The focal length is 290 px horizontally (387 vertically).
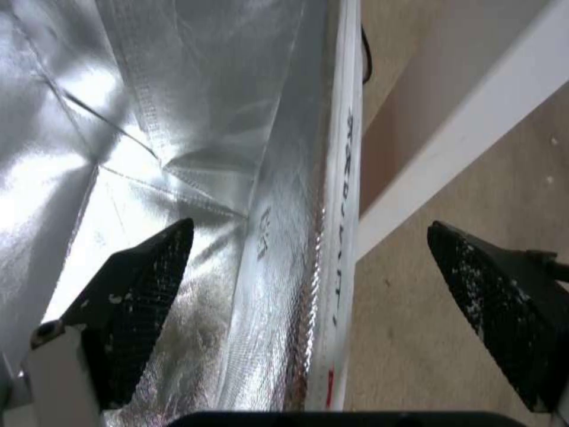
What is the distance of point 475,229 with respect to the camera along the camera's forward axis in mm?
420

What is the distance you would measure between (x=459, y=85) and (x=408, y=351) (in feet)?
1.02

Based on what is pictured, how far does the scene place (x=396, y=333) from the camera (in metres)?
0.36

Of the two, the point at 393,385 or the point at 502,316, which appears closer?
the point at 502,316

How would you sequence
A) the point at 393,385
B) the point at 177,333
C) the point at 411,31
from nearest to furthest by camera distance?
the point at 177,333 → the point at 393,385 → the point at 411,31

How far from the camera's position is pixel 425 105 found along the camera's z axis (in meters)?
0.12

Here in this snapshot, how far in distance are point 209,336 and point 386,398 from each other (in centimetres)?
21.0

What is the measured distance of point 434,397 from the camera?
350 mm

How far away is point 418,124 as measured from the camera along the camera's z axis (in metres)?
0.12

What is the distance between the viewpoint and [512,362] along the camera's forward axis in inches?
3.18

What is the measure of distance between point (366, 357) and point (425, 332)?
0.281 ft

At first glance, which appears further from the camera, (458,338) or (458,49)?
(458,338)

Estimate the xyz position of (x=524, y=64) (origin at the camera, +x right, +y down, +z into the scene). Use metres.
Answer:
(0.071, -0.034, 0.086)

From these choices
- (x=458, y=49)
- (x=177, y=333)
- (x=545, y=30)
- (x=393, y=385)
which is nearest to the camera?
(x=545, y=30)

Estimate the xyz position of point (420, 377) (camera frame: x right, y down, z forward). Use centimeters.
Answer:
(16.0, 14.8, 35.0)

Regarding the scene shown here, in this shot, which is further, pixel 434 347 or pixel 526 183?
pixel 526 183

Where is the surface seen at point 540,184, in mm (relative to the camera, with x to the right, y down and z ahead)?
(417, -39, 477)

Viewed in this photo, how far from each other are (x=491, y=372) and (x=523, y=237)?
174mm

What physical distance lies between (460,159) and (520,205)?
0.45m

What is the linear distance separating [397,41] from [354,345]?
0.40 meters

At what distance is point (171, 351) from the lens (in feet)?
0.97

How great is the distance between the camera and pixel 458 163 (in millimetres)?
120

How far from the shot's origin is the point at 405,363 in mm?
350
